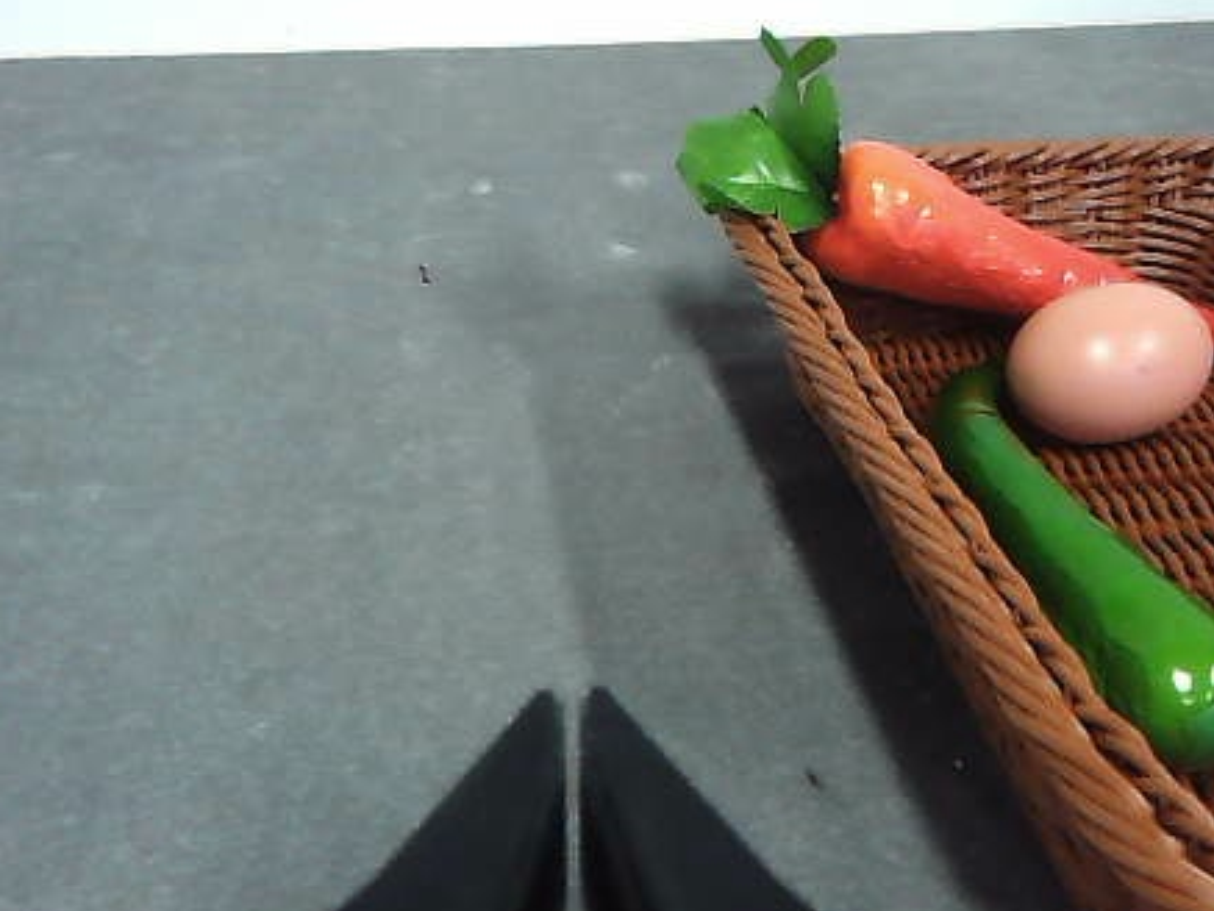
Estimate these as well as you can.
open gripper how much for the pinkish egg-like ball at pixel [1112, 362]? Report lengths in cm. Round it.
approx. 5cm

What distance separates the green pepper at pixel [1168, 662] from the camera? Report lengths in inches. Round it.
approx. 10in

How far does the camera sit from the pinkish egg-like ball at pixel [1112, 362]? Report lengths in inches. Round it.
approx. 13in

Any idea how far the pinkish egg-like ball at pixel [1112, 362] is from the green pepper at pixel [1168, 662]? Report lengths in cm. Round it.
approx. 12cm

